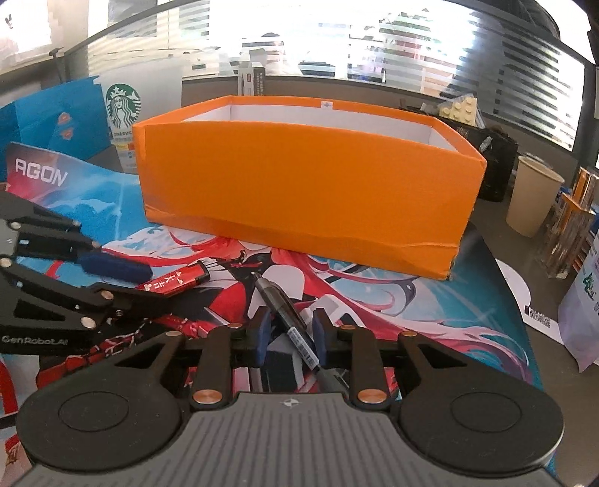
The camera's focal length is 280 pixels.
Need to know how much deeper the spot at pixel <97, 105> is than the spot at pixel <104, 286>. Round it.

35 centimeters.

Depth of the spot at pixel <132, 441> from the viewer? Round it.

4 centimeters.

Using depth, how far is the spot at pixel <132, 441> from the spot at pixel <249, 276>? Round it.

17 centimeters.

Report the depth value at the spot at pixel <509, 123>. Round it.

35 centimeters.

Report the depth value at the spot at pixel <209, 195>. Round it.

22 centimeters.

